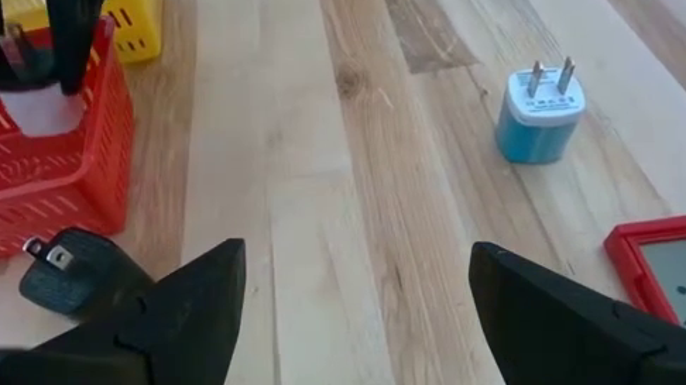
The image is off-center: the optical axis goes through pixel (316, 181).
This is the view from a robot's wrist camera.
Query: Where in 3D space is the blue charger, relative to the camera? Use the camera axes x right, y down, z forward and give the answer in inches.
Result: (3.7, -1.1, 7.7)
Query: Suppose the camera sits at the origin with axes x right, y down, z forward. Where, in inches, is the black adapter?
Result: (-3.6, 1.4, 6.8)
